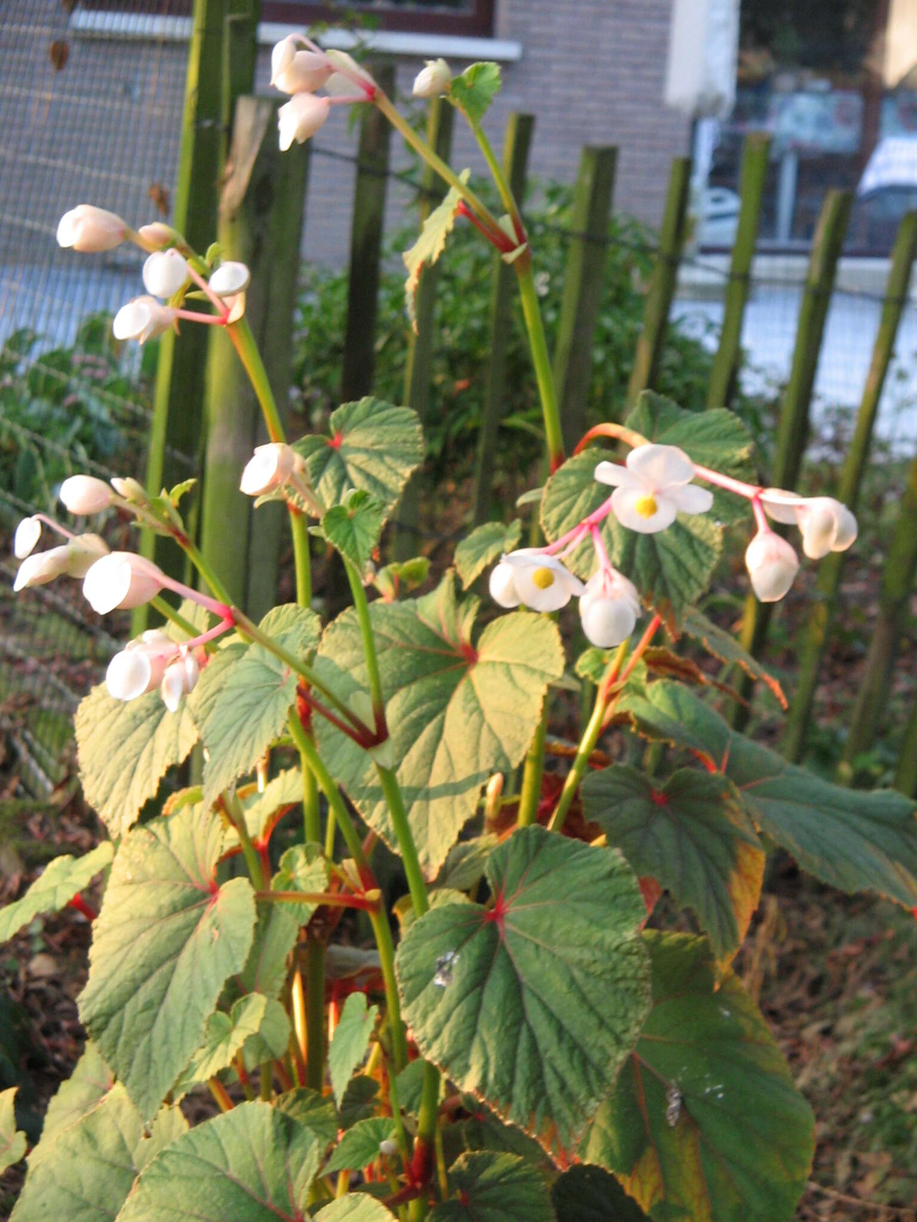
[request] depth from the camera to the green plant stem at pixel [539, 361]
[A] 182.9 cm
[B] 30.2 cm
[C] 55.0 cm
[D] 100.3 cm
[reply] [C]
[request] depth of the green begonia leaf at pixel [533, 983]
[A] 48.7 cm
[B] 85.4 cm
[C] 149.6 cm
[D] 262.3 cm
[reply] [A]
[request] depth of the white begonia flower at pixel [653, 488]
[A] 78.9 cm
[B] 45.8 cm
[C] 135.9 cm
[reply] [B]
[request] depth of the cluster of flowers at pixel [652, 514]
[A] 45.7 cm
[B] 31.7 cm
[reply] [A]
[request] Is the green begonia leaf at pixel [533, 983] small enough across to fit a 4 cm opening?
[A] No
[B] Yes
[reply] [A]
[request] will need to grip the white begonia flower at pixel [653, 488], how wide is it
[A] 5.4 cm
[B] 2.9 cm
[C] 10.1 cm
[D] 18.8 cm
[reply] [B]
